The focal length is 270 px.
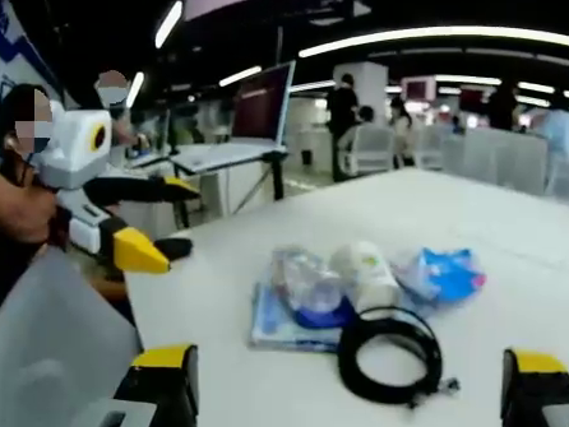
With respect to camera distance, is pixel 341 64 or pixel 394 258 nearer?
pixel 394 258

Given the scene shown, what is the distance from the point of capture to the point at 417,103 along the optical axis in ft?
9.827

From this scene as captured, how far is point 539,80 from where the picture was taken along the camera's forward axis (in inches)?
120.90

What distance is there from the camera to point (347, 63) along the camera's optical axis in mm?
4755

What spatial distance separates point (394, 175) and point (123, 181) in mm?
972

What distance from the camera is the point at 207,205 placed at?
87.16 inches

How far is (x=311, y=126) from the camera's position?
458.2cm

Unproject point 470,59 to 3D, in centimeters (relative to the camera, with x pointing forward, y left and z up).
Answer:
(379.9, -343.9, 323.3)

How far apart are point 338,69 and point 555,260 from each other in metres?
5.445

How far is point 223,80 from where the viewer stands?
475.3 cm

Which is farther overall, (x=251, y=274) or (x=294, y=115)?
(x=294, y=115)

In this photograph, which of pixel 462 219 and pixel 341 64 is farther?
pixel 341 64

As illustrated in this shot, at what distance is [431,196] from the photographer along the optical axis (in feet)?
2.397

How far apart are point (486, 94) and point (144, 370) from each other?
12.038 feet

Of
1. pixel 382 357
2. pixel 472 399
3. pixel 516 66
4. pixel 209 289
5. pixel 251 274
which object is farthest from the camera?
pixel 516 66

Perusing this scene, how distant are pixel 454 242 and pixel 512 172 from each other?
897 millimetres

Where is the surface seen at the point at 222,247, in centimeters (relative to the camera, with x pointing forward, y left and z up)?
(51.7, 12.2, -6.5)

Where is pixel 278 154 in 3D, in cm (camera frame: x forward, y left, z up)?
(70.4, 1.8, 15.4)

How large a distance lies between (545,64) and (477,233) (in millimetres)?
5648

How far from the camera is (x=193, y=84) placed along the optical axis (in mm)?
4624

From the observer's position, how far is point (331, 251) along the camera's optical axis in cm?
46.7

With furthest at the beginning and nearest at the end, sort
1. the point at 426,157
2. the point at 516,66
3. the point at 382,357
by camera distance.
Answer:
the point at 516,66 > the point at 426,157 > the point at 382,357

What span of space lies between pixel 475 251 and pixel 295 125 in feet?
15.006
